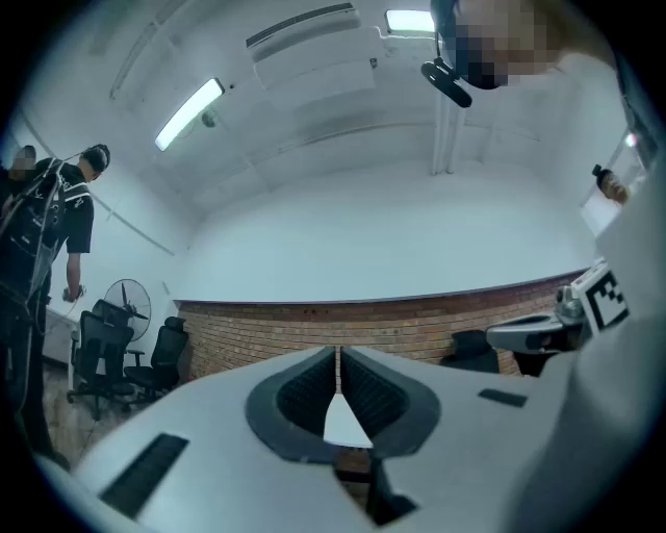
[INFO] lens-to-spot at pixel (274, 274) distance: 136 cm
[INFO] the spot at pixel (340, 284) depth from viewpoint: 116 cm
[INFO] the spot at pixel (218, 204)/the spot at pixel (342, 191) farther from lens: the spot at pixel (218, 204)
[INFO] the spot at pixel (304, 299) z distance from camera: 118 cm
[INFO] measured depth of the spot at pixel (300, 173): 191 cm
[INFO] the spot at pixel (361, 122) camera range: 135 cm
